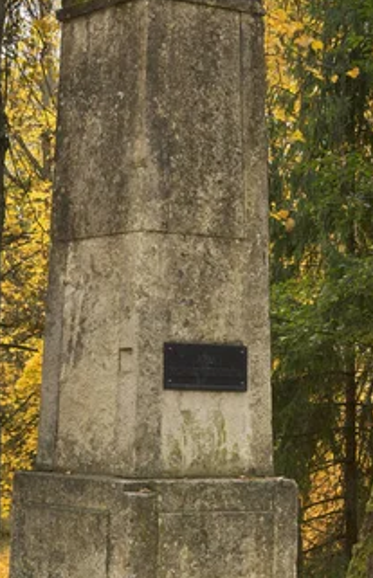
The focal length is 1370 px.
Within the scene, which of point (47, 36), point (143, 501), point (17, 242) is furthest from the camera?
point (17, 242)

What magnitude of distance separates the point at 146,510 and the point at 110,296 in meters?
1.07

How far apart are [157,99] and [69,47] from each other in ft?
2.67

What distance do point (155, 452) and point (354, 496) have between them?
32.3ft

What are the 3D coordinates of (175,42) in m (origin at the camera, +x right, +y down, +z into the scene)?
(-0.05, -1.21, 6.72)

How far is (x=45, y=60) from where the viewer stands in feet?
36.5

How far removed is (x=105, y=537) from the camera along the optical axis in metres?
6.30

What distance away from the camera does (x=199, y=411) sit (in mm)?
6566

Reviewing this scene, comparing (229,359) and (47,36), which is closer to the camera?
(229,359)

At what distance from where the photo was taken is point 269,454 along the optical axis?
6.80 meters

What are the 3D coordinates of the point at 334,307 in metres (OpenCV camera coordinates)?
(1.54, 0.19, 14.29)

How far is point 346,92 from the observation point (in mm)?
16489

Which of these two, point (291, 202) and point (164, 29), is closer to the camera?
point (164, 29)

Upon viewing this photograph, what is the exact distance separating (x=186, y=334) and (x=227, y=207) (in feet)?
2.25

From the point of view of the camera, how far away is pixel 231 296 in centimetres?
672

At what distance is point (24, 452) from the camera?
18.4 metres

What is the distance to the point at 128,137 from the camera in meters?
6.62

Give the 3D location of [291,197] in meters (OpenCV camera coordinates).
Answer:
(1.26, -1.10, 16.43)

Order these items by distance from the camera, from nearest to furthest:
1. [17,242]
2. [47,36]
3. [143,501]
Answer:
[143,501] < [47,36] < [17,242]

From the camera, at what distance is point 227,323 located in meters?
6.69

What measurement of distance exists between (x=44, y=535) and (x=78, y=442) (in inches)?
19.4

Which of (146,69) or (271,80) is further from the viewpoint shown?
(271,80)

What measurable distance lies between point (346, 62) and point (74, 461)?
33.1 ft
